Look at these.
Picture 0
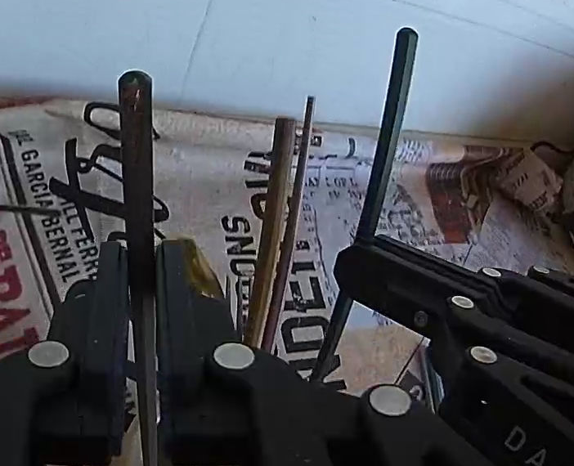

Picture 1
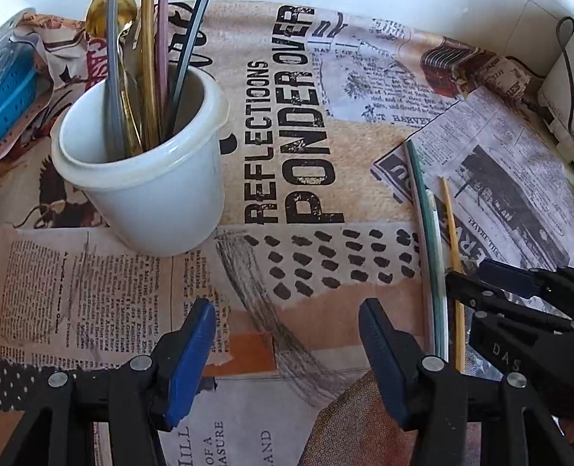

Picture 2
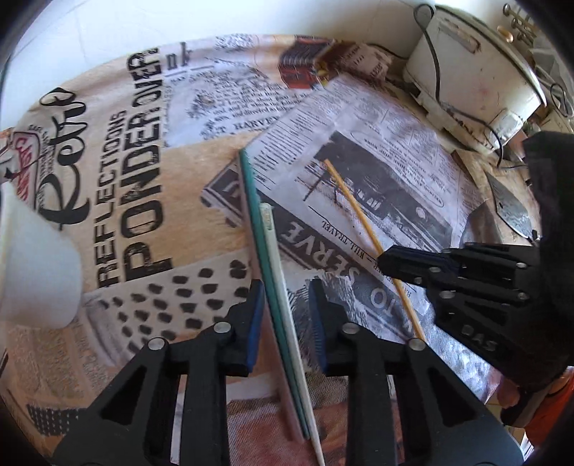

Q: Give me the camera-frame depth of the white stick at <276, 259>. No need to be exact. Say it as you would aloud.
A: Fifteen centimetres.
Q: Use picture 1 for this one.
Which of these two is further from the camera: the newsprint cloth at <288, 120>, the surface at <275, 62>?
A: The surface at <275, 62>.
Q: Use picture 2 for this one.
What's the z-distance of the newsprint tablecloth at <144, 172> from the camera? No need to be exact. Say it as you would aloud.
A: Sixteen centimetres.
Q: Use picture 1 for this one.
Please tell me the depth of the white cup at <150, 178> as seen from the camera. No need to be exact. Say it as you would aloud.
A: Eleven centimetres.
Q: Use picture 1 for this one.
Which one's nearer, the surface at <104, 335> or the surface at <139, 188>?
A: The surface at <139, 188>.
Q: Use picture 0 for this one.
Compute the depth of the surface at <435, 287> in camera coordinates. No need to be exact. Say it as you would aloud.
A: Fifteen centimetres.
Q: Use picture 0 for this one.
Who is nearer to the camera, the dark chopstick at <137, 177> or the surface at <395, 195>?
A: The dark chopstick at <137, 177>.
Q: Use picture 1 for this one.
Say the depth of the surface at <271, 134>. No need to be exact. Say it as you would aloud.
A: Twenty-five centimetres.
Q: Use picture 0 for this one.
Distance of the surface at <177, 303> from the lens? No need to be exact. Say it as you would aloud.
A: Ten centimetres.
